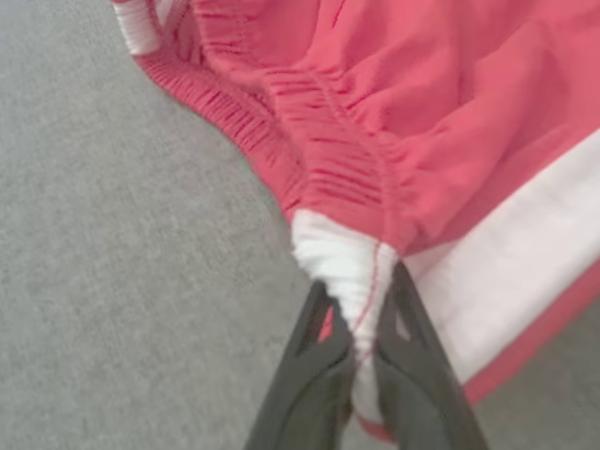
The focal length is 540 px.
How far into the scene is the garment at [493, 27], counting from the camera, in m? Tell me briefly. Maybe 0.182 m.
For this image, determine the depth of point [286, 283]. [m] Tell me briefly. 0.165 m from the camera.
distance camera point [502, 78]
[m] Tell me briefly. 0.159 m or so.
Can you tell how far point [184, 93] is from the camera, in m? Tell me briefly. 0.202 m from the camera.
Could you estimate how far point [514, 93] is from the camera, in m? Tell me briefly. 0.151 m.
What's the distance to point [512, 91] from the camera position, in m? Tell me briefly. Approximately 0.151 m.
